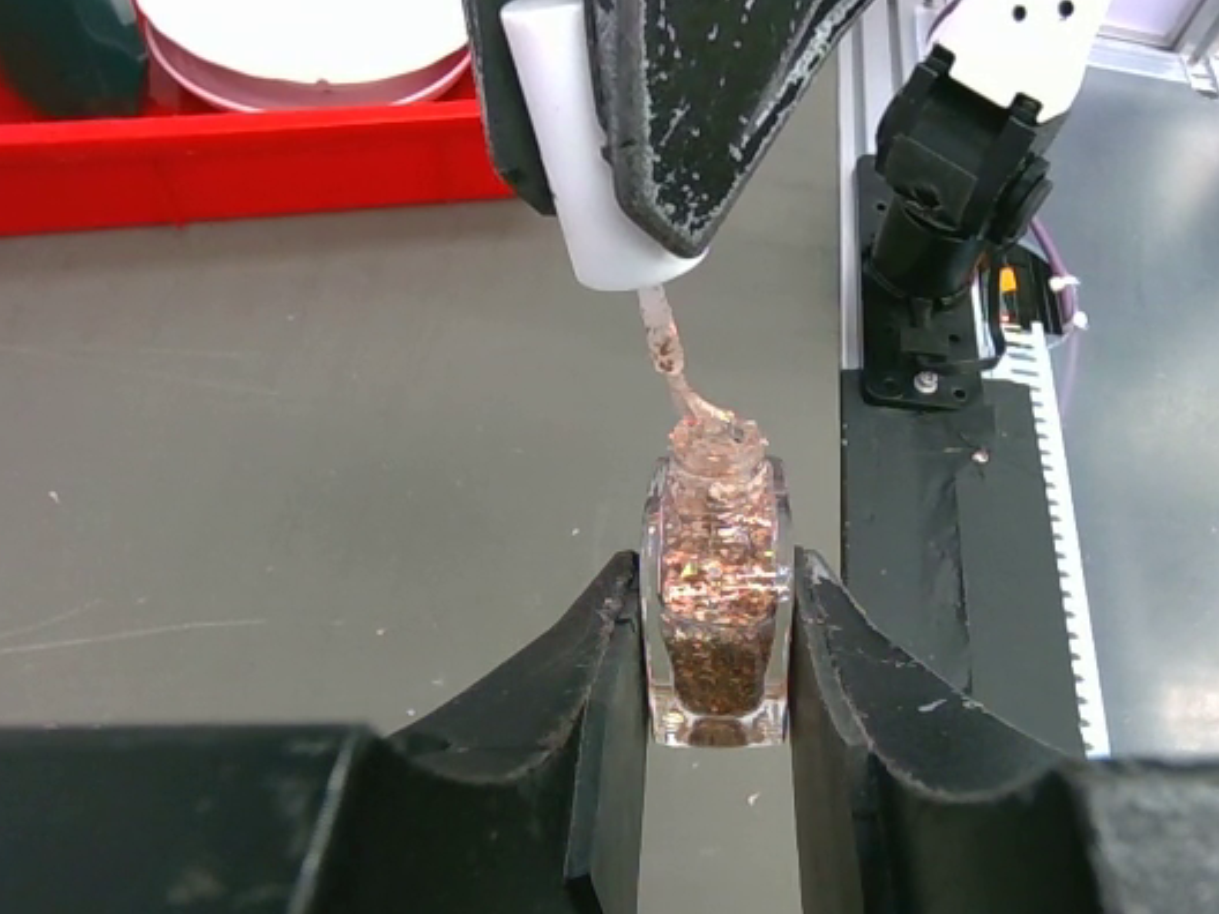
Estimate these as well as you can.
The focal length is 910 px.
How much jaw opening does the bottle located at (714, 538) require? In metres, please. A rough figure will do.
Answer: 0.02 metres, roughly.
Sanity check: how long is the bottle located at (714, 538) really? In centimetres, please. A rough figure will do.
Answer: Around 5 centimetres, longest side.
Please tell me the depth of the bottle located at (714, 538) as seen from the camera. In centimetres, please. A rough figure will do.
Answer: Looks like 12 centimetres.
